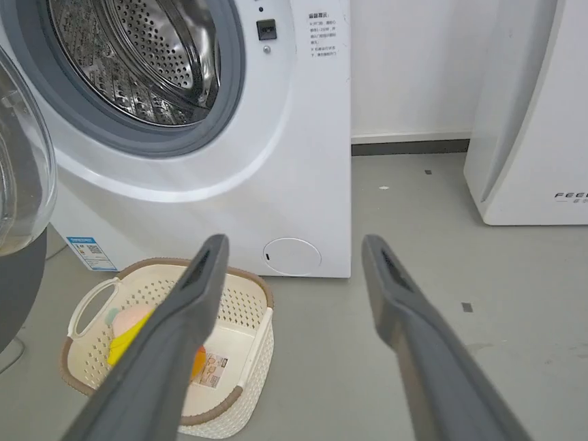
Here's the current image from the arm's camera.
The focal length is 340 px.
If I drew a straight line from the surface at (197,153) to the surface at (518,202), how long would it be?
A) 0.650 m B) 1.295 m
A

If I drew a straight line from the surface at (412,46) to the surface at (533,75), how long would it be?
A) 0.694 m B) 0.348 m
B

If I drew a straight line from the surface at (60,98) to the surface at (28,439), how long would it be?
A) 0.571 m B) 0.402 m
A

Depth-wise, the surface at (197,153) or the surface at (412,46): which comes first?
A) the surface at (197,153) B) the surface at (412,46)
A

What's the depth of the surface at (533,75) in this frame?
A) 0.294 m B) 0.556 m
B

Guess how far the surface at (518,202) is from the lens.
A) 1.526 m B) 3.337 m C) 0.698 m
C

